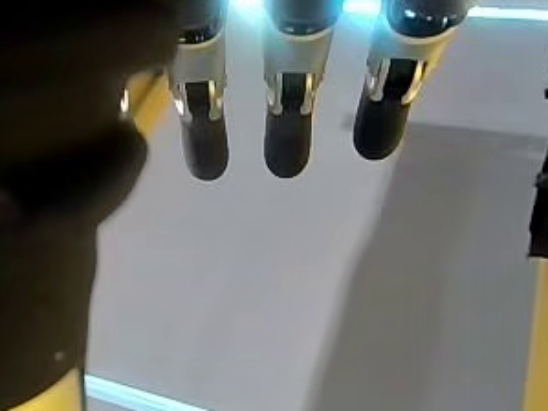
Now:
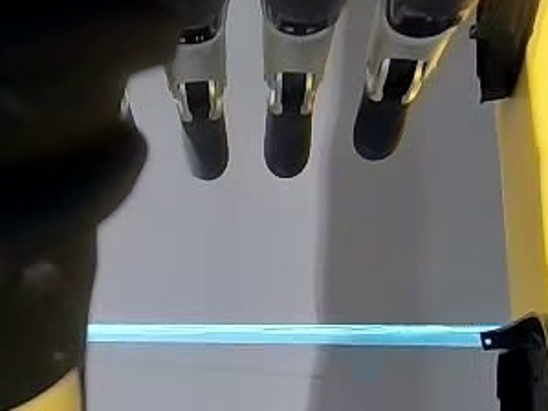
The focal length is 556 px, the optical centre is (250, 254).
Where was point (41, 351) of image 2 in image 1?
on the gripper
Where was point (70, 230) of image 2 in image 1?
on the gripper
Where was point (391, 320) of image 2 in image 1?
out of view
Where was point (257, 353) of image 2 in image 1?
out of view
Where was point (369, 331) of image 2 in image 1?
out of view
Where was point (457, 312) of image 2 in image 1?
out of view
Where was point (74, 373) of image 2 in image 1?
on the gripper
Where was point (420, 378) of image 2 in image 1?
out of view
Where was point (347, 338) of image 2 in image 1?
out of view
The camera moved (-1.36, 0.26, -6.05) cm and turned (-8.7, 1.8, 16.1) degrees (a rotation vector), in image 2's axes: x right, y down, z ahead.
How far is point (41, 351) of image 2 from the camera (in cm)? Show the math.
Same point in image 1: it moves with the camera, so can't triangulate
Depth by eye ≈ 6.7 cm
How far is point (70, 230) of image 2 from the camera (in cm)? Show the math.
Same point in image 1: it moves with the camera, so can't triangulate
Depth by eye ≈ 6.1 cm
